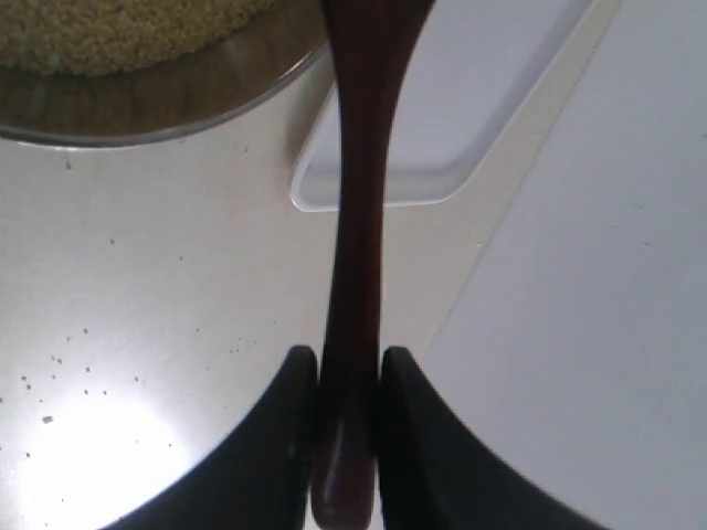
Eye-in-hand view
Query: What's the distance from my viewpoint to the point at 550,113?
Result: I'd estimate 0.475 m.
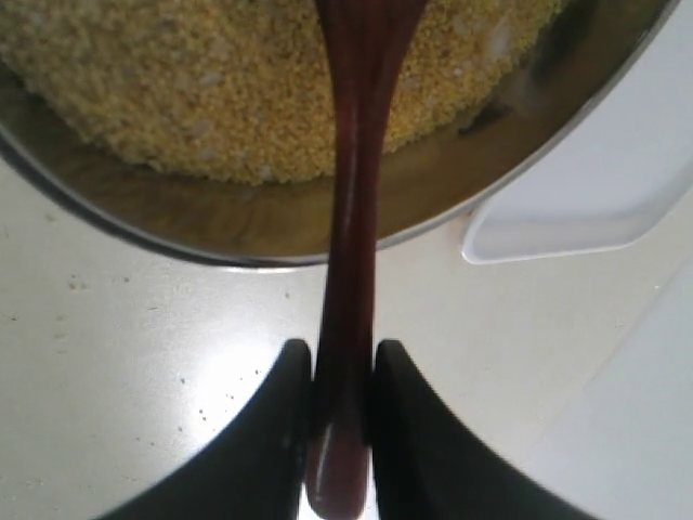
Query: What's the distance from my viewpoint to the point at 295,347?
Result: I'd estimate 0.112 m.
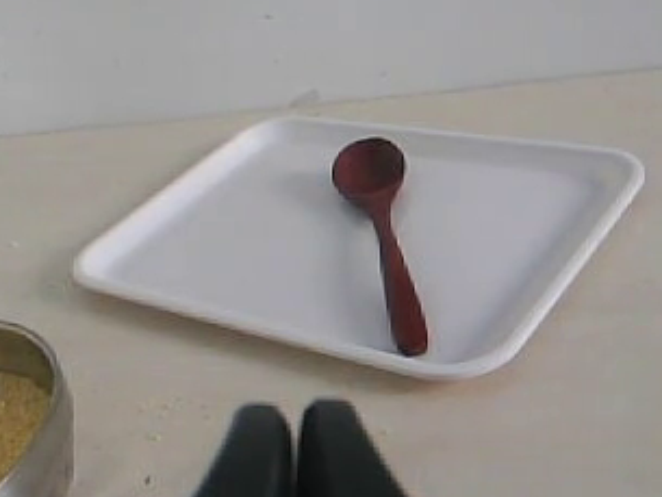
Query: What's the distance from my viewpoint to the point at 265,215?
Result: I'd estimate 0.599 m.
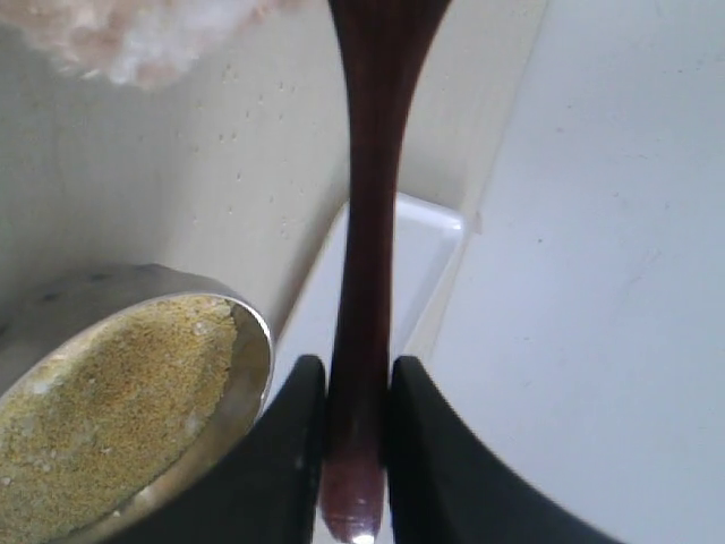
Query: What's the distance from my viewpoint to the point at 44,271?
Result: I'd estimate 0.225 m.
